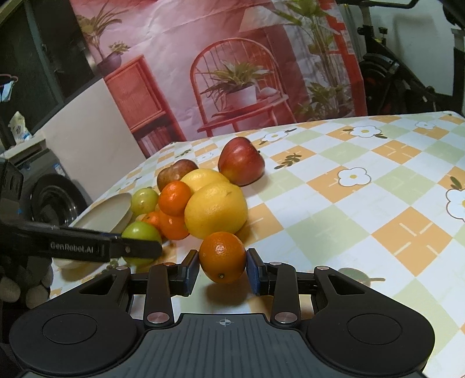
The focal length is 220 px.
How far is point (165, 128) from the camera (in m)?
0.913
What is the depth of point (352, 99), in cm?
94.2
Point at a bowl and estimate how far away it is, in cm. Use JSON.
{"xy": [110, 215], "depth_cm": 39.6}
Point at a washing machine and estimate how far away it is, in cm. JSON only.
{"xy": [51, 198], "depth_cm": 103.2}
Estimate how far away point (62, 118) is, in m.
1.029
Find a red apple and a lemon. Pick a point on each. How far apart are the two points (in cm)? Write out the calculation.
Red apple: at (241, 163), depth: about 25.4 cm
Lemon: at (217, 208), depth: about 19.1 cm
Gap in the image plane: about 5.8 cm
Depth gap = 25.4 - 19.1 = 6.3 cm
Distance = sqrt(gap in the image plane^2 + depth gap^2) = sqrt(5.8^2 + 6.3^2) = 8.6 cm
